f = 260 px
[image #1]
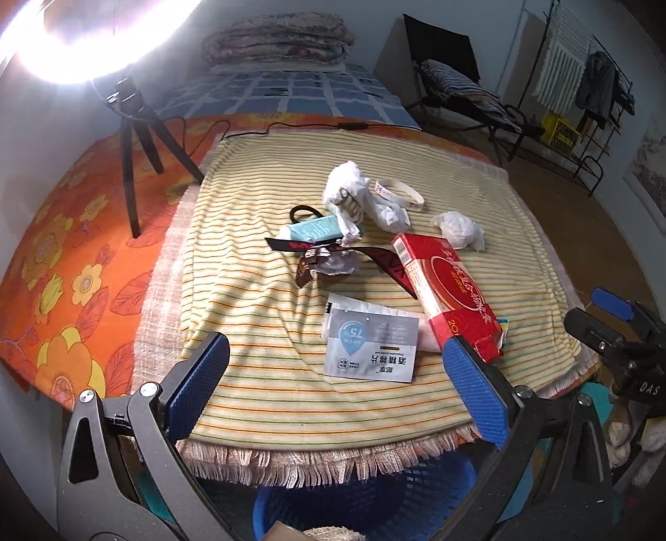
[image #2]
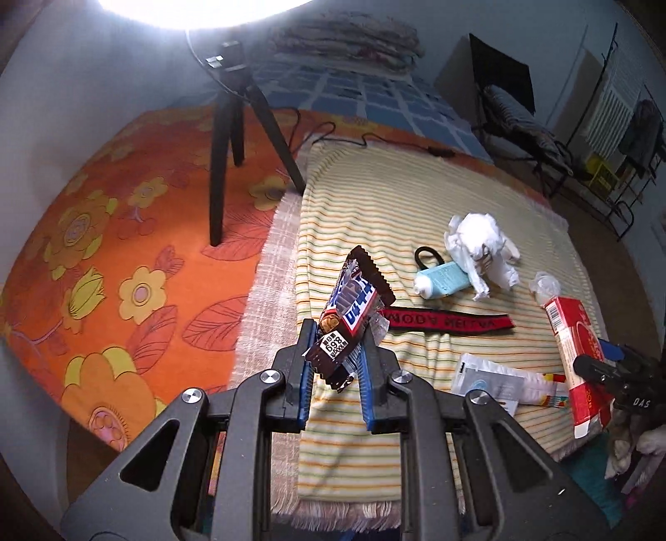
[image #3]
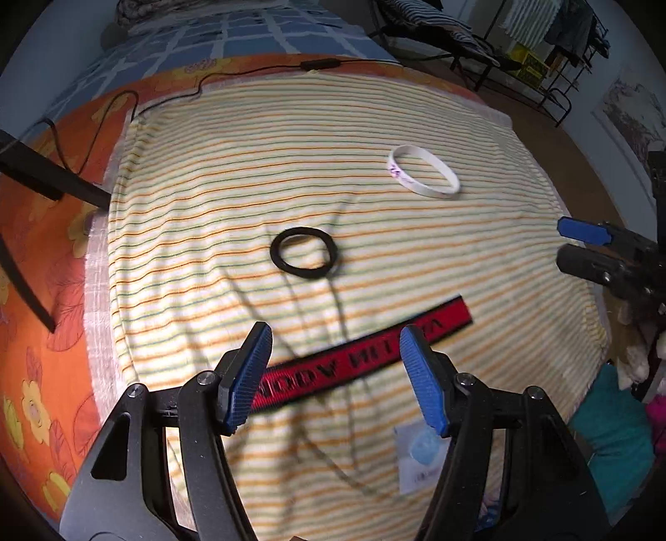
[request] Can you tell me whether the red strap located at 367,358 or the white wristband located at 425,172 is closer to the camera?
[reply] The red strap.
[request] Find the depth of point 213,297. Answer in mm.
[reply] 145 millimetres.
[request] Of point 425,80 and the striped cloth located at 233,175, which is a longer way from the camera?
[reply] Point 425,80.
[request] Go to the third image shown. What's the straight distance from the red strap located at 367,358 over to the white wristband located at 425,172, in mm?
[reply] 182 millimetres.
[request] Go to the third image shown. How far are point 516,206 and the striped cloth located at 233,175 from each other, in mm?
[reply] 311 millimetres.
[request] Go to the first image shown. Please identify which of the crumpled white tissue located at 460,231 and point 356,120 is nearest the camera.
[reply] The crumpled white tissue located at 460,231.
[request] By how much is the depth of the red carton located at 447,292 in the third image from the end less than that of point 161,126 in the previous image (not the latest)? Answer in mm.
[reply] 188 millimetres.
